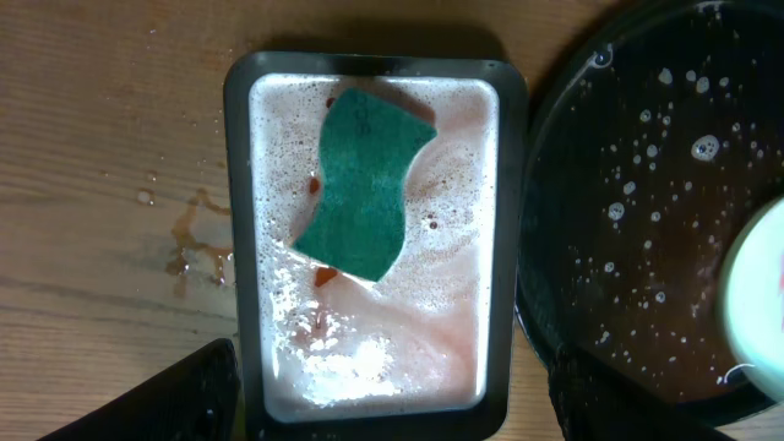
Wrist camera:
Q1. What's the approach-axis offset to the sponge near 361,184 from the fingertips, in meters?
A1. The sponge near 361,184 is 0.179 meters ahead.

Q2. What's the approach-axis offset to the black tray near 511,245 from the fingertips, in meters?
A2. The black tray near 511,245 is 0.188 meters ahead.

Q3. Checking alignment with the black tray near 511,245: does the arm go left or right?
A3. Should be right.

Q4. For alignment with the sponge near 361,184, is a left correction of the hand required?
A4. yes

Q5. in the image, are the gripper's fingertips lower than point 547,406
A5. No.

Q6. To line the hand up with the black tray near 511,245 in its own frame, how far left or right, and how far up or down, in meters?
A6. Shift 0.088 meters right and 0.075 meters down.

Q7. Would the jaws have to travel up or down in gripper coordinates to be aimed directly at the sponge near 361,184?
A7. You'd move down.

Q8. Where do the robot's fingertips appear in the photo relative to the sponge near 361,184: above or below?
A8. In the photo, the robot's fingertips are below the sponge near 361,184.

